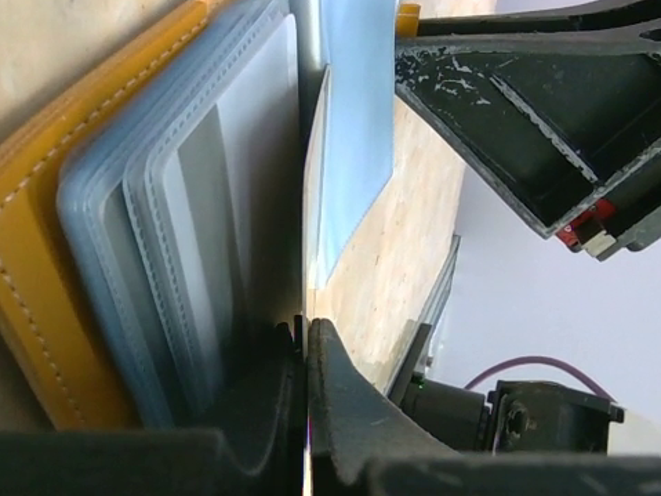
Q1. Please report the distance between the lens and the surface at (156, 404).
(1) 45mm
(2) 20mm
(3) 98mm
A1. 3

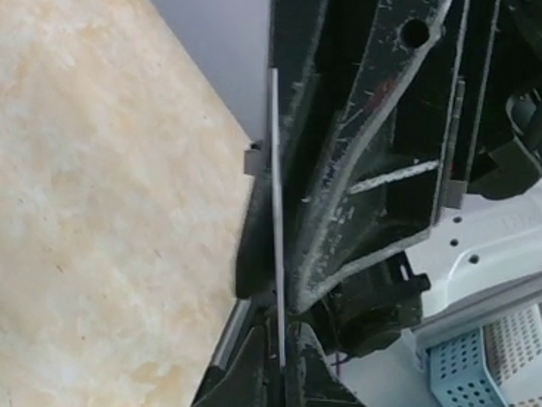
Q2. Please report the distance between the lens and the surface at (351, 264).
(1) 350mm
(2) 177mm
A2. 2

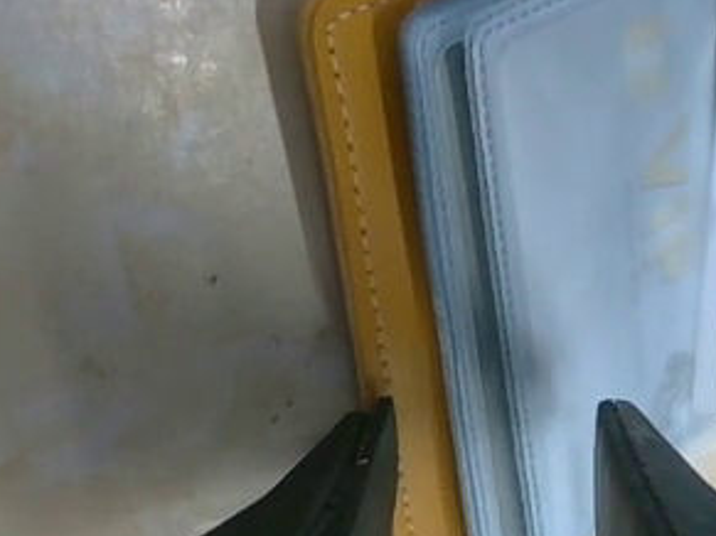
Q3. Please report the distance between the lens and the surface at (355, 404).
(1) 292mm
(2) 151mm
A3. 2

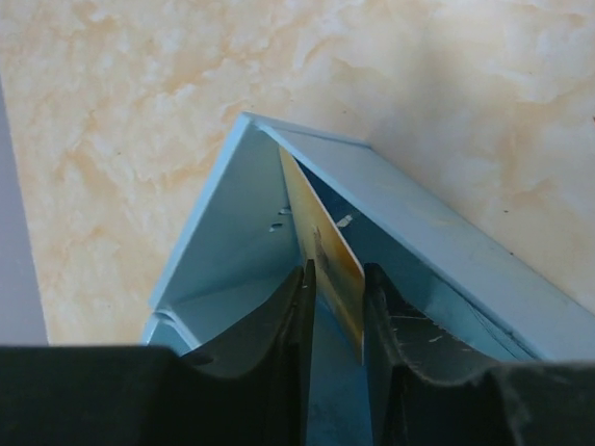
Q4. Please report the distance between the lens and the surface at (354, 9).
(1) 185mm
(2) 98mm
(3) 653mm
(4) 347mm
A4. 1

